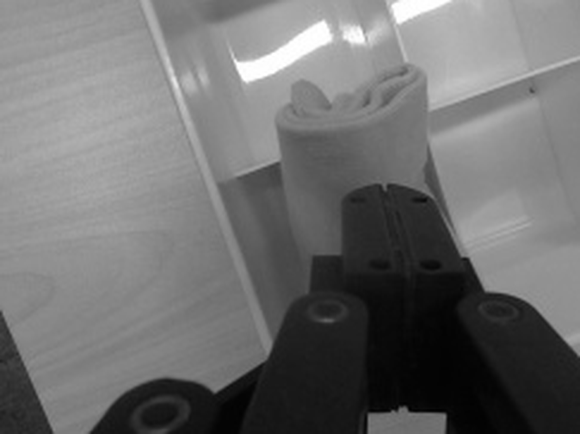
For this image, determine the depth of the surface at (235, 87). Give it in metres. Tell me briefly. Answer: Approximately 0.190 m.
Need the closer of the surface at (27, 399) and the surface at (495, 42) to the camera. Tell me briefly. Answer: the surface at (495, 42)
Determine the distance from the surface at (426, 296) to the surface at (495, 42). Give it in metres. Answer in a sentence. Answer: They're about 0.145 m apart.
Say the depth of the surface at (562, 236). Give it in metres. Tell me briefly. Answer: Somewhere near 0.188 m.
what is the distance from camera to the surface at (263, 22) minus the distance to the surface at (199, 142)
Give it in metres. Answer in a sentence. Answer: That's about 0.066 m.
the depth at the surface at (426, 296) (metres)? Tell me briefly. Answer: Roughly 0.079 m.
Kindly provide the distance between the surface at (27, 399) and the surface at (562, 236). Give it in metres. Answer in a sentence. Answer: I get 0.907 m.
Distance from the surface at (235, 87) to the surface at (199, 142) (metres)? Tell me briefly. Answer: Best guess: 0.075 m.
